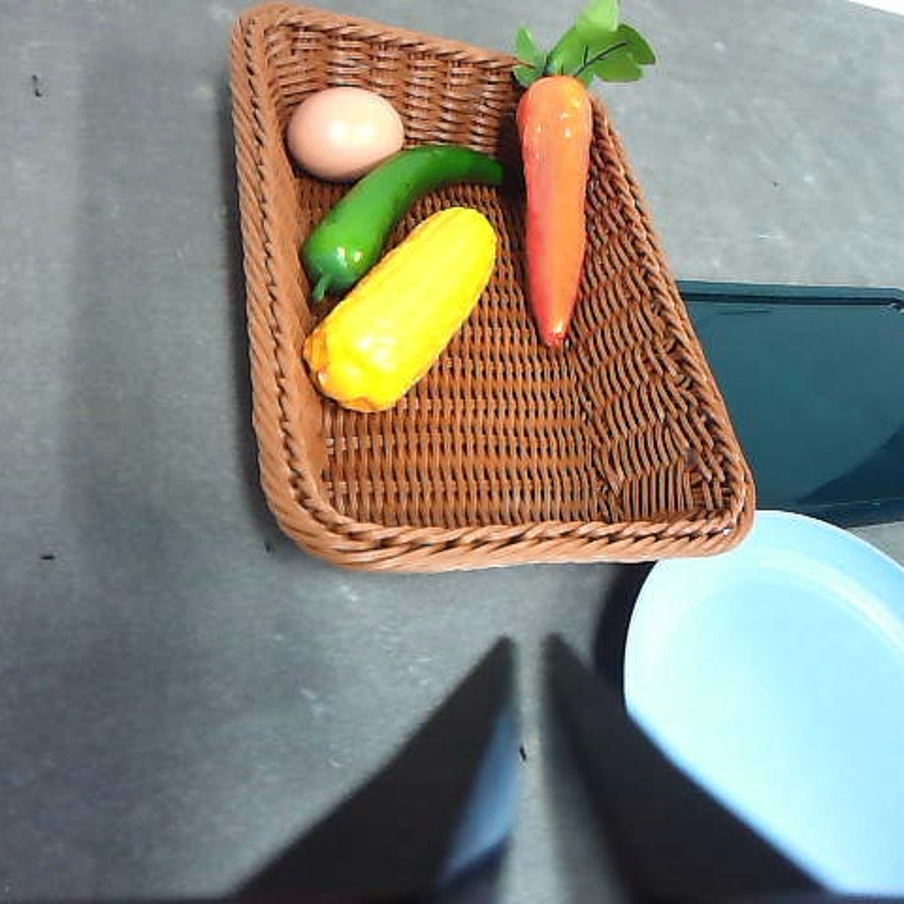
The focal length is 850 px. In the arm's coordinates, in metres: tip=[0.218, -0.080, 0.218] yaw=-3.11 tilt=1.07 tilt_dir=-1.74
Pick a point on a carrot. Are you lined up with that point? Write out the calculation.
Carrot: pixel (603, 48)
Where the gripper would land if lowered straight down: below the picture
Offset right in the picture ≈ 0.070 m
Offset up in the picture ≈ 0.386 m
Picture right, in the arm's axes = (cos(yaw), sin(yaw)) = (cos(-3.11), sin(-3.11)) = (-1.000, -0.032)
Picture up, in the arm's axes = (-sin(yaw), cos(yaw)) = (0.032, -1.000)
Move = offset right * picture right + offset up * picture up = 0.070 * (-1.000, -0.032) + 0.386 * (0.032, -1.000) = (-0.058, -0.388) m
Goal = tip + move = (0.218, -0.080) + (-0.058, -0.388) = (0.160, -0.468) m
Length of the move = sqrt((-0.058)^2 + (-0.388)^2) = 0.392 m
Lined up (within 0.02 m)? 0.392 >= 0.02, so no
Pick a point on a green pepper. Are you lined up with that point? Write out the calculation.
Green pepper: pixel (343, 245)
Where the gripper would land if lowered straight down: below the picture
Offset right in the picture ≈ -0.037 m
Offset up in the picture ≈ 0.250 m
Picture right, in the arm's axes = (cos(yaw), sin(yaw)) = (cos(-3.11), sin(-3.11)) = (-1.000, -0.032)
Picture up, in the arm's axes = (-sin(yaw), cos(yaw)) = (0.032, -1.000)
Move = offset right * picture right + offset up * picture up = -0.037 * (-1.000, -0.032) + 0.250 * (0.032, -1.000) = (0.045, -0.249) m
Goal = tip + move = (0.218, -0.080) + (0.045, -0.249) = (0.263, -0.329) m
Length of the move = sqrt(0.045^2 + (-0.249)^2) = 0.253 m
Lined up (within 0.02 m)? 0.253 >= 0.02, so no
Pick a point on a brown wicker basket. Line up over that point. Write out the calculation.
Brown wicker basket: pixel (590, 451)
Where the gripper would land if lowered straight down: below the picture
Offset right in the picture ≈ 0.092 m
Offset up in the picture ≈ 0.200 m
Picture right, in the arm's axes = (cos(yaw), sin(yaw)) = (cos(-3.11), sin(-3.11)) = (-1.000, -0.032)
Picture up, in the arm's axes = (-sin(yaw), cos(yaw)) = (0.032, -1.000)
Move = offset right * picture right + offset up * picture up = 0.092 * (-1.000, -0.032) + 0.200 * (0.032, -1.000) = (-0.086, -0.203) m
Goal = tip + move = (0.218, -0.080) + (-0.086, -0.203) = (0.132, -0.283) m
Length of the move = sqrt((-0.086)^2 + (-0.203)^2) = 0.220 m
Already lined up (within 0.02 m)? 0.220 >= 0.02, so no
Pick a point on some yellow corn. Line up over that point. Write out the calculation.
Yellow corn: pixel (394, 324)
Where the gripper would land if lowered straight down: below the picture
Offset right in the picture ≈ -0.012 m
Offset up in the picture ≈ 0.195 m
Picture right, in the arm's axes = (cos(yaw), sin(yaw)) = (cos(-3.11), sin(-3.11)) = (-1.000, -0.032)
Picture up, in the arm's axes = (-sin(yaw), cos(yaw)) = (0.032, -1.000)
Move = offset right * picture right + offset up * picture up = -0.012 * (-1.000, -0.032) + 0.195 * (0.032, -1.000) = (0.018, -0.195) m
Goal = tip + move = (0.218, -0.080) + (0.018, -0.195) = (0.236, -0.275) m
Length of the move = sqrt(0.018^2 + (-0.195)^2) = 0.196 m
Already lined up (within 0.02 m)? 0.196 >= 0.02, so no
